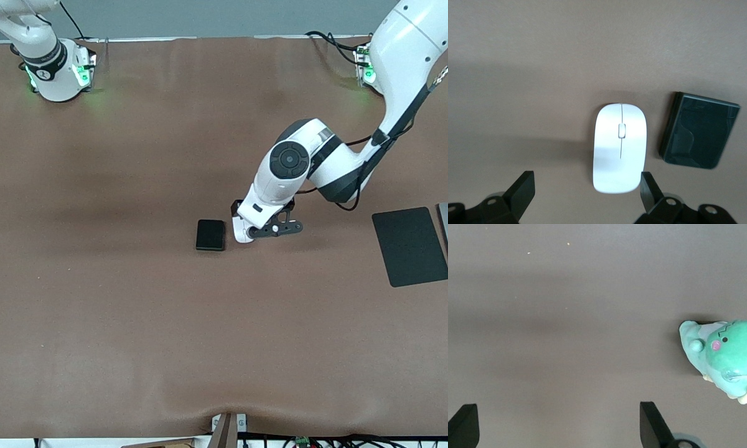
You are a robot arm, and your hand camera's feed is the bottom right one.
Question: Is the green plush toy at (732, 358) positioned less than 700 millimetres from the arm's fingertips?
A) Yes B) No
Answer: A

